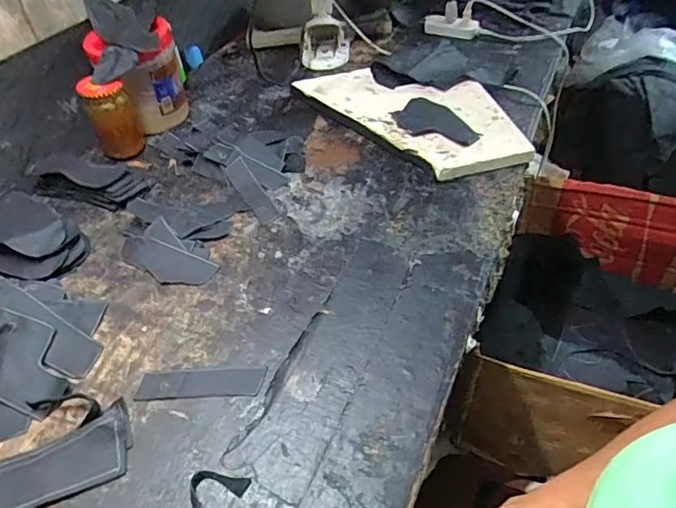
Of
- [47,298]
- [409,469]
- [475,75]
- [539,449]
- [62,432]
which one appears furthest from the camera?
[475,75]

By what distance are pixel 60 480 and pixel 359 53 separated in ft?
2.695

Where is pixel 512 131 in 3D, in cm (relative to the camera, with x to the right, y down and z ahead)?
(24.1, -17.0, 71.9)

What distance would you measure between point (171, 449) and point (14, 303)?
240 mm

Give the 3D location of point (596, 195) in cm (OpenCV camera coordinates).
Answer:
(38.7, -8.8, 77.8)

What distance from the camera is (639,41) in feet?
4.257

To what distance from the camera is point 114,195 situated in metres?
0.687

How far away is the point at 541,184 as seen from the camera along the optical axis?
79.5cm

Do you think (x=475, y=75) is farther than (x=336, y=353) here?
Yes

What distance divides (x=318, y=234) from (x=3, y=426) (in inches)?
14.57

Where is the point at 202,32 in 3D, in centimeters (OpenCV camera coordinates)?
(-26.2, -42.8, 100.5)

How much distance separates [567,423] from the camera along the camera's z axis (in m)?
0.613

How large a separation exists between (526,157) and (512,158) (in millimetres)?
18

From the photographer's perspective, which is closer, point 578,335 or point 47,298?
point 47,298

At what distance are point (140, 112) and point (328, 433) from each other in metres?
0.576

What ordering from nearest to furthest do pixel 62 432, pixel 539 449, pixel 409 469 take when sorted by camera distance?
pixel 409 469
pixel 62 432
pixel 539 449

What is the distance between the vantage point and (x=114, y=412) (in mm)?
470

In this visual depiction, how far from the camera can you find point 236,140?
74.7 centimetres

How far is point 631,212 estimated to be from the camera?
777mm

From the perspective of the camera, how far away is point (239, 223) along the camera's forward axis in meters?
0.657

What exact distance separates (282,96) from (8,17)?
1.286 feet

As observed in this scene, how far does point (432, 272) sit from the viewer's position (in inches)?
22.54

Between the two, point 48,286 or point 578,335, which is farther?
point 578,335
